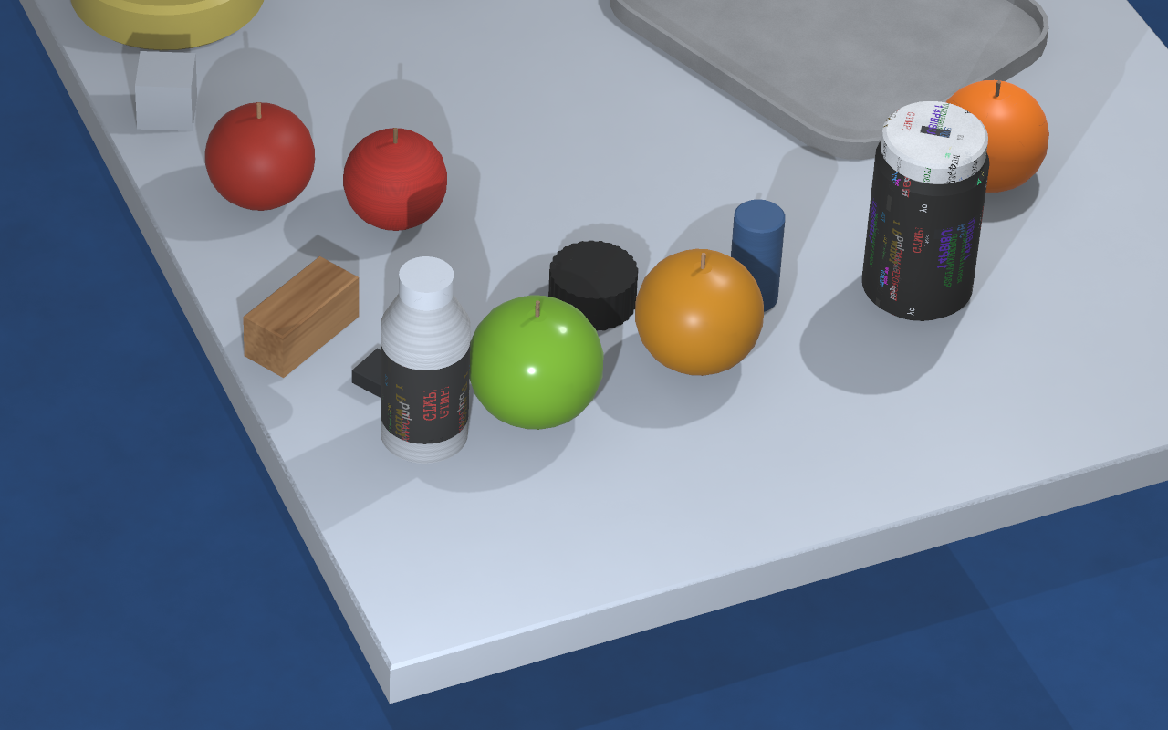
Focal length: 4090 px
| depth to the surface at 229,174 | 2.4 m. |
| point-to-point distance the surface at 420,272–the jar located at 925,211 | 0.3 m. |
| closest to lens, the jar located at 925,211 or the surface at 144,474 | The jar located at 925,211. |
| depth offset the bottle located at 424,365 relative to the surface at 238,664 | -1.0 m. |
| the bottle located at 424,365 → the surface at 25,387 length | 1.3 m. |
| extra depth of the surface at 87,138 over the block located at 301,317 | 1.4 m. |
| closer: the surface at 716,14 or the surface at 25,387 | The surface at 716,14. |
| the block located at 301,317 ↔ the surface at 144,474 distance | 1.1 m. |
